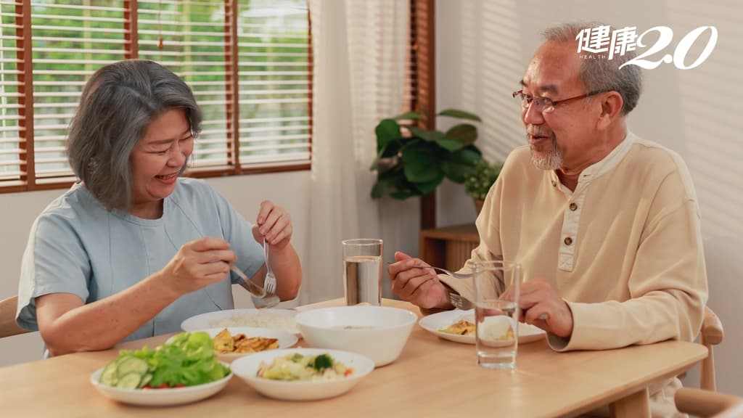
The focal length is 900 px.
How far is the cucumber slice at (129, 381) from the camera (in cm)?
136.8
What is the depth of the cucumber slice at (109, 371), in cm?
139.9
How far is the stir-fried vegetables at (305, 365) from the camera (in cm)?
141.2
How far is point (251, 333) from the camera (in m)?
1.757
